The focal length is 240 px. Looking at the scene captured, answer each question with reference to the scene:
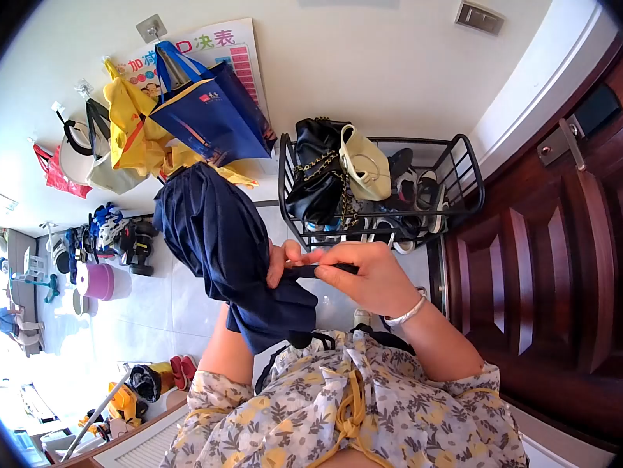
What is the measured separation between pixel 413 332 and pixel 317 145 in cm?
52.7

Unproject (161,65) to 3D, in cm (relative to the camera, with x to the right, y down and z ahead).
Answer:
(-36.7, -40.8, 38.3)

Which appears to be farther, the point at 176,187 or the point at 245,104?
the point at 245,104

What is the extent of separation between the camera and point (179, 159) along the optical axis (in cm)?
74.8

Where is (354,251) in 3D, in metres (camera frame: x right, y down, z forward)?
(0.046, 0.019, 0.250)

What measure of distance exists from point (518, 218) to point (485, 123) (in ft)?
1.148

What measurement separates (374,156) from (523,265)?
2.101 feet

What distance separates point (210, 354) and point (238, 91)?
556 mm

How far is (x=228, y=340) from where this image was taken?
294 mm

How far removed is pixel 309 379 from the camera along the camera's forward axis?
25.5cm

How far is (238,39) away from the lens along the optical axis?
0.374m

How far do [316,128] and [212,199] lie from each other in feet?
1.750

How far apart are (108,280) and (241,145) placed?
1.785 metres

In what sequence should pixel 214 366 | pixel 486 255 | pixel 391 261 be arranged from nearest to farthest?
pixel 391 261
pixel 214 366
pixel 486 255

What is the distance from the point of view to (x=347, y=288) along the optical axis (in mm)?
249

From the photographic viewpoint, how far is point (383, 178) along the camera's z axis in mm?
653

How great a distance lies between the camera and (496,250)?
76.1 cm

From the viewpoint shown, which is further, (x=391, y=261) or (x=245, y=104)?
(x=245, y=104)

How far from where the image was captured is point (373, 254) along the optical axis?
0.242m

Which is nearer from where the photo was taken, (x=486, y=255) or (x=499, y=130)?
(x=499, y=130)

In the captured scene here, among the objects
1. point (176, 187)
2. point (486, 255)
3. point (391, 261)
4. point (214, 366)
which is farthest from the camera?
point (486, 255)

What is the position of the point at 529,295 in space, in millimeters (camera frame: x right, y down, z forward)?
(734, 203, 531)

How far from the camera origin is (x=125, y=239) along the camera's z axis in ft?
4.015
